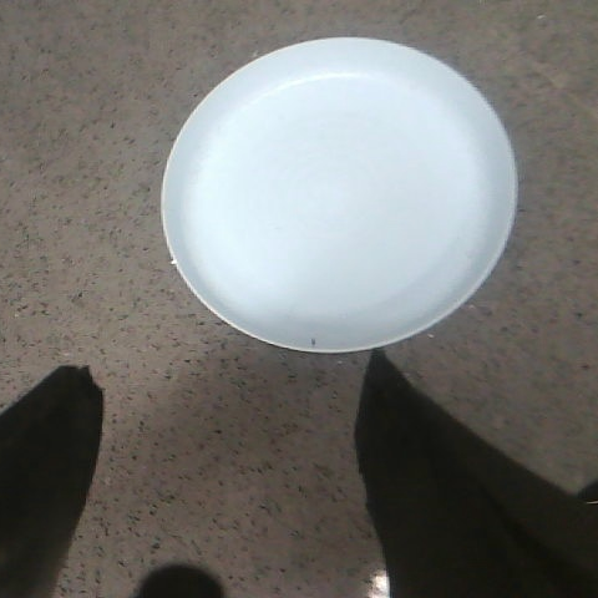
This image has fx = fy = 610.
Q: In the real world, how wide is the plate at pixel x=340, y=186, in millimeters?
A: 184 mm
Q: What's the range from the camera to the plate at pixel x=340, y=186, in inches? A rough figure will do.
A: 13 in
